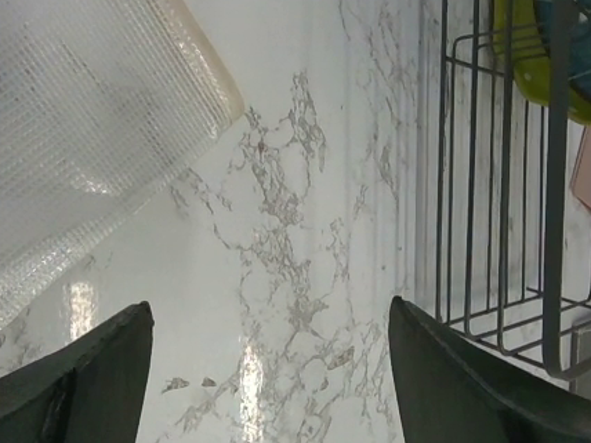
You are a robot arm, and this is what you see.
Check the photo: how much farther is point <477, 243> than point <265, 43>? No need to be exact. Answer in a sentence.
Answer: Behind point <265, 43>, at a greater camera distance, sits point <477, 243>, by 161 mm.
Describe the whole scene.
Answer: A pale, marble-patterned surface is seen from above, with a translucent textured mat at the upper left and a wire rack along the right side. Some colourful items are partly visible in the rack's area, and two dark gripper fingers reach in from the bottom. The middle of the surface is clear, with light reflecting off it near the bottom.
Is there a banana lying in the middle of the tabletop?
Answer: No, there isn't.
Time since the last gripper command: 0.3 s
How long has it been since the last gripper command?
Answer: 0.3 s
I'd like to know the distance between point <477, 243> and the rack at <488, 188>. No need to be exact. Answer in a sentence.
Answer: Between point <477, 243> and the rack at <488, 188>, the distance is 49 mm.
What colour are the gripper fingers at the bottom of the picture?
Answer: The gripper fingers are black.
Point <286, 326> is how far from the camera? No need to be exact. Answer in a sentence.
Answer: The camera is separated from point <286, 326> by 329 mm.
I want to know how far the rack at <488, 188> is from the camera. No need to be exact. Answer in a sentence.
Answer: The distance from the camera to the rack at <488, 188> is 477 mm.
